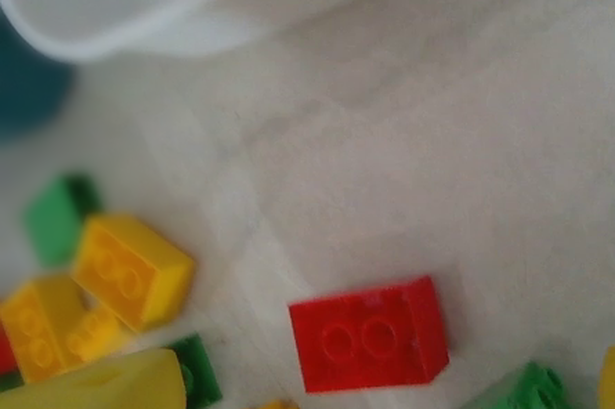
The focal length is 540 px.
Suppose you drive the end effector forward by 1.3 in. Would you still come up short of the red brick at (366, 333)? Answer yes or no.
Yes.
